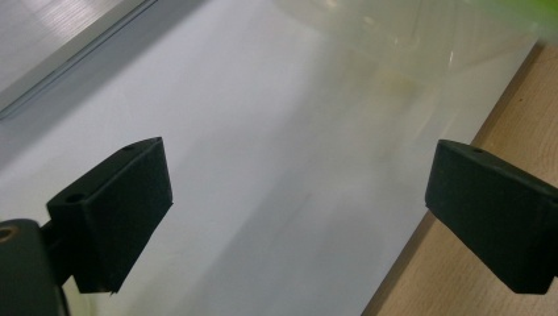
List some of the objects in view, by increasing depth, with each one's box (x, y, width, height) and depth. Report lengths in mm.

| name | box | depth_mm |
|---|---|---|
| clear plastic container | [275, 0, 259, 82] | 171 |
| silver metal laptop | [0, 0, 155, 118] | 210 |

